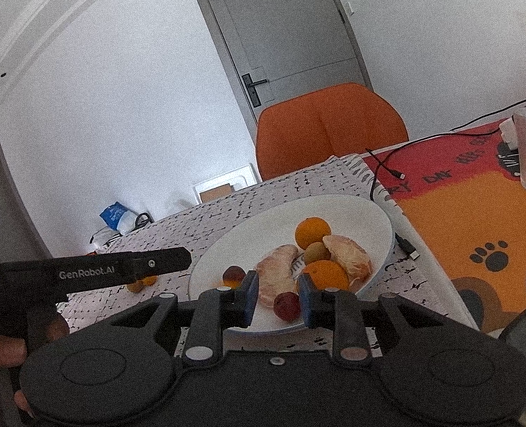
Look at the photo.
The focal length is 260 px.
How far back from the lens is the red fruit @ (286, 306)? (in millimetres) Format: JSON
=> {"value_mm": 196}
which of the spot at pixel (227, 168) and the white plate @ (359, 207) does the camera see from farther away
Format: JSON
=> {"value": "spot at pixel (227, 168)"}
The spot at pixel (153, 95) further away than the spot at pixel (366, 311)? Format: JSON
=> {"value": true}
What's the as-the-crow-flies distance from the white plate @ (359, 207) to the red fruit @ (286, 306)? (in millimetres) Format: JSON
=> {"value_mm": 135}
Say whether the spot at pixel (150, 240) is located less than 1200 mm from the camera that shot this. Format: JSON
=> {"value": true}
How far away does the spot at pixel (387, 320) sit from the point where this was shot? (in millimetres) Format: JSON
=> {"value_mm": 70}
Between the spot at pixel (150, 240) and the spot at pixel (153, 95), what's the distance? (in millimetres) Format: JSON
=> {"value_mm": 1516}
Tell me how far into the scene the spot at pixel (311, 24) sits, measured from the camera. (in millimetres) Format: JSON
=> {"value_mm": 1378}
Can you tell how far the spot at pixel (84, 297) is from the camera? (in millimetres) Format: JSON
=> {"value_mm": 393}
